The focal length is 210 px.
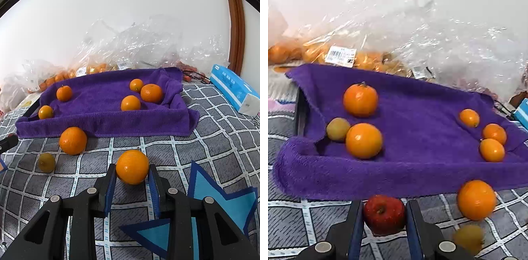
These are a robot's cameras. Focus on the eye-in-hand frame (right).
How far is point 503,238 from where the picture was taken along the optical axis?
0.579ft

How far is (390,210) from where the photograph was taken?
105 millimetres

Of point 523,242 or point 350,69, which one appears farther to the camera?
point 350,69

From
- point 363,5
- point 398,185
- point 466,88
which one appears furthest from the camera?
point 466,88

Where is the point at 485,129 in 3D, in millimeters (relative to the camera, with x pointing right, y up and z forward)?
(139, 3, 319)

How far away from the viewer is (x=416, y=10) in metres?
0.44

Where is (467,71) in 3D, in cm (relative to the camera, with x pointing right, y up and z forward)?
(15.1, 12.8, 43.6)

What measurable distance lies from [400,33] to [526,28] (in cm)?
47.9

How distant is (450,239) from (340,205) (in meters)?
0.10

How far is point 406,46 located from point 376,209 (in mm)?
393

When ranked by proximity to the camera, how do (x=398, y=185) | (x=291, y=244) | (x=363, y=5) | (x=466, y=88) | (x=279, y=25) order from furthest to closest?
(x=466, y=88)
(x=363, y=5)
(x=279, y=25)
(x=398, y=185)
(x=291, y=244)

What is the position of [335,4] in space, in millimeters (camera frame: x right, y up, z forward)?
(-130, 277, 395)

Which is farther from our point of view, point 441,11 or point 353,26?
point 441,11

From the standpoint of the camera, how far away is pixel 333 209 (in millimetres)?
149

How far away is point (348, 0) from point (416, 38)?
16.3 centimetres

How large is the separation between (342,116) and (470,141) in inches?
7.35

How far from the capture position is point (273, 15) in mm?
271

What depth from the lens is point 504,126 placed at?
1.120ft

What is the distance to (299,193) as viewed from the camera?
141mm

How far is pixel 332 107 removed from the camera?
0.26 metres

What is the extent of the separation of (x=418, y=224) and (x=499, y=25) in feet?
2.16

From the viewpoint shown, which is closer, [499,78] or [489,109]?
[489,109]

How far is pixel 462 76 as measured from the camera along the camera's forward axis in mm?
443
